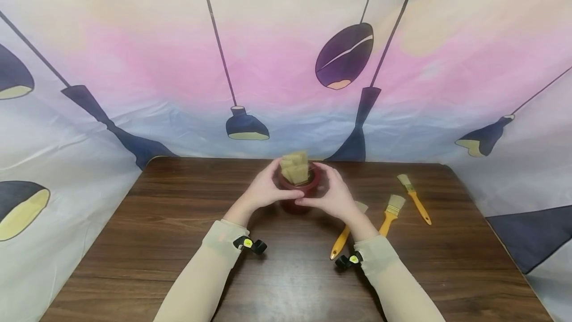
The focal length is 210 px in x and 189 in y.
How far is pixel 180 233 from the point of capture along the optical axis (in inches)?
20.76

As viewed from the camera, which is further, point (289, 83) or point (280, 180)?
point (280, 180)

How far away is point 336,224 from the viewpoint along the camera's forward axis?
55.9cm

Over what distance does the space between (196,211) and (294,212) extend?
26.9 cm

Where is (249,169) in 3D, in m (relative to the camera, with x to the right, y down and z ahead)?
(-0.145, 0.035, 0.709)

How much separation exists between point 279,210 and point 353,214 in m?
0.21

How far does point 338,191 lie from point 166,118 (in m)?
0.47

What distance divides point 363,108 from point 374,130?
0.09m

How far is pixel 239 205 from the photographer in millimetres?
446

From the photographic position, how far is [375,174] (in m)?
0.66

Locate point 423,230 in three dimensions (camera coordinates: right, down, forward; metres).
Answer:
(0.336, 0.200, 0.540)

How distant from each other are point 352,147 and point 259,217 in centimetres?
34.1

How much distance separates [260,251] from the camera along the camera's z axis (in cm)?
44.2

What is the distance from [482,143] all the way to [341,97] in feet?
1.31

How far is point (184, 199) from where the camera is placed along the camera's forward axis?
0.60 m

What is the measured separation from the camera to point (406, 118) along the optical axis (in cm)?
50.5

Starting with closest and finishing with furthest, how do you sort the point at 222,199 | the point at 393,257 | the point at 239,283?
the point at 393,257
the point at 239,283
the point at 222,199

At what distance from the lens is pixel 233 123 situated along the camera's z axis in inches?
21.02

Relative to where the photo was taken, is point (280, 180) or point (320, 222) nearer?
point (280, 180)

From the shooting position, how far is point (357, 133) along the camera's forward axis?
0.56m

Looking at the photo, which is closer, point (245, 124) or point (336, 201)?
point (336, 201)

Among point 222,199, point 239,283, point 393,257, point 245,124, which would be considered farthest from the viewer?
point 222,199

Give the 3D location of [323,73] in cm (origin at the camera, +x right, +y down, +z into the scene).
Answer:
(5.8, -18.1, 39.5)
